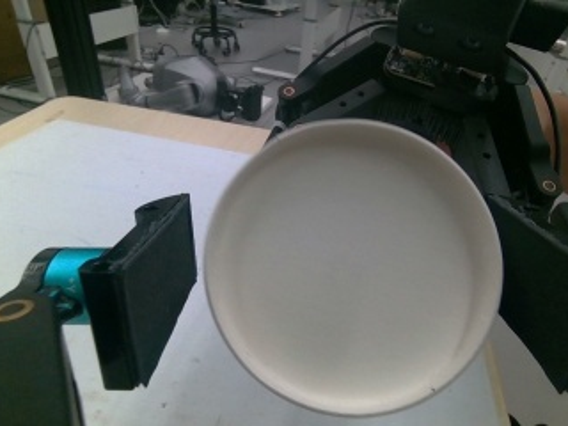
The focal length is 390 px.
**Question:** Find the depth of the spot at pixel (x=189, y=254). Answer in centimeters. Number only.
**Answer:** 9.6

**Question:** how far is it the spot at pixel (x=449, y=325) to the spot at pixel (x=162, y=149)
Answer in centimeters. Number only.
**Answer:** 43.5

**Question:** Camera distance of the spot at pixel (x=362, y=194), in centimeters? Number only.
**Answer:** 8.4

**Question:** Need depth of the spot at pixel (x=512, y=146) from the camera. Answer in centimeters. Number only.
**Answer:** 15.6

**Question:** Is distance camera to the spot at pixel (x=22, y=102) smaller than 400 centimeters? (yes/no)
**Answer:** yes

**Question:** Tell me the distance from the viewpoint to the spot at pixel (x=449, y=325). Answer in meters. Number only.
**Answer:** 0.081

